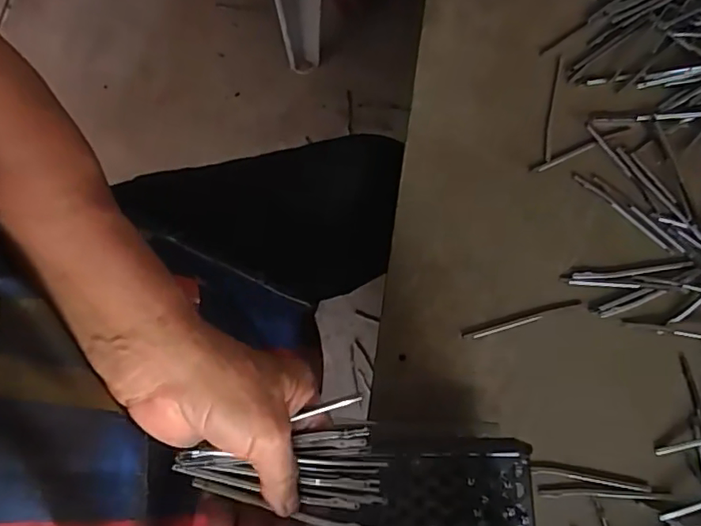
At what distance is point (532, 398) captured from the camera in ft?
1.485

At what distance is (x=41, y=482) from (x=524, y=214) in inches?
15.84

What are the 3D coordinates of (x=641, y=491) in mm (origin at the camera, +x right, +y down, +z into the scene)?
(226, 178, 438)

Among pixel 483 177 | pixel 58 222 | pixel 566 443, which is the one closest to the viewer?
pixel 58 222

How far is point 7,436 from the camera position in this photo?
0.229 metres

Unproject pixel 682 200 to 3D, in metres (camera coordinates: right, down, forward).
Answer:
(0.294, -0.055, 0.498)

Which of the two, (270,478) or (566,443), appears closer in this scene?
(270,478)

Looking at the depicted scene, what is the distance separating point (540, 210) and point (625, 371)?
150 mm

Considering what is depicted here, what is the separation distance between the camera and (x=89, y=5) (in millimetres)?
1076

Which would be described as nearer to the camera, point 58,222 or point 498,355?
point 58,222

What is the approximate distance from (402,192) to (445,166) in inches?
1.86

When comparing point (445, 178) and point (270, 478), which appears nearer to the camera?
point (270, 478)

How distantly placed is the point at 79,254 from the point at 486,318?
0.316 m

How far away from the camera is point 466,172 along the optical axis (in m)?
0.495

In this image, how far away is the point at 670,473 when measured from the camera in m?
0.442

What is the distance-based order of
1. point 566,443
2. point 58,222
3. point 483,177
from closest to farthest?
point 58,222 → point 566,443 → point 483,177

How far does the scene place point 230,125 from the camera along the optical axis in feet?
3.597

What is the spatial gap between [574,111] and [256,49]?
0.727 m

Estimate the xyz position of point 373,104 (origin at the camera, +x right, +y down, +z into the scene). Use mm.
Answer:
(43, -302, 1071)

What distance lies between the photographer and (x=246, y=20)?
3.608 feet

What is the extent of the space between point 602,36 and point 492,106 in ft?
0.447

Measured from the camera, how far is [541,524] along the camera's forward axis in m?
0.429

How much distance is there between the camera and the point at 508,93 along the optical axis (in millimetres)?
520
